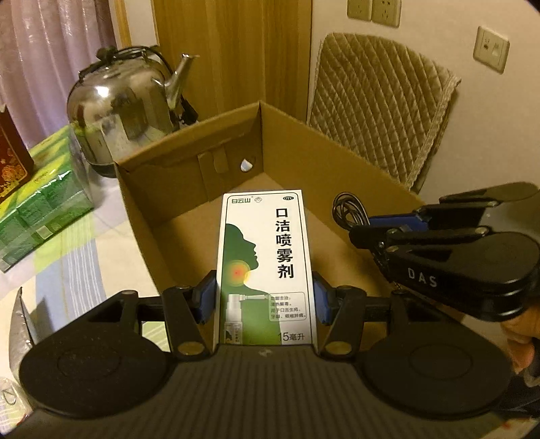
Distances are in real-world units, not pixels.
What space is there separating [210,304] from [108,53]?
18.72 inches

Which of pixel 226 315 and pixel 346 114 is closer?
pixel 226 315

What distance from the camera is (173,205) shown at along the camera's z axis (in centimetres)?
33.9

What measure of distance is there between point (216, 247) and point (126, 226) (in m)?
0.15

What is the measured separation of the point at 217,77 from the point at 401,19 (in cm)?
51.4

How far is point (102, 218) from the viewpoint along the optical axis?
1.177 feet

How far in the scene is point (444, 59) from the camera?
404 mm

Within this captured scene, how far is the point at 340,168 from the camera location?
257 millimetres

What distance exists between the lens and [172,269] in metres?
0.30

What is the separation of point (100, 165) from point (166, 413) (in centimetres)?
48.9

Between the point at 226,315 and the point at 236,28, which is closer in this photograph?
the point at 226,315

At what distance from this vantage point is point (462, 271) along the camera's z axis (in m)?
0.08

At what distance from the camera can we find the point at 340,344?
63 millimetres

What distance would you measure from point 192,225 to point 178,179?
6.8 cm

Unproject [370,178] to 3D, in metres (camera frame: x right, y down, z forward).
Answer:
(0.099, -0.036, 0.228)

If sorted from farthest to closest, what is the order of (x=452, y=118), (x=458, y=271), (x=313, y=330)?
(x=452, y=118), (x=313, y=330), (x=458, y=271)

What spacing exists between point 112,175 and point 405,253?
0.49 meters

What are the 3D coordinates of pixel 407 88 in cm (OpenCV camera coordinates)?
(33.5, -30.6, 48.2)

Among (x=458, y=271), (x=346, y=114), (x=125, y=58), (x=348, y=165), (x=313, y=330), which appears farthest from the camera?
(x=346, y=114)

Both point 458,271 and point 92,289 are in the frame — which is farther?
point 92,289

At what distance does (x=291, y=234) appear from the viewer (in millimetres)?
142

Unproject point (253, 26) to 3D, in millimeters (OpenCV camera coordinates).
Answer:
(-37, -507, 538)

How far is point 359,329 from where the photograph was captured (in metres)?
0.07
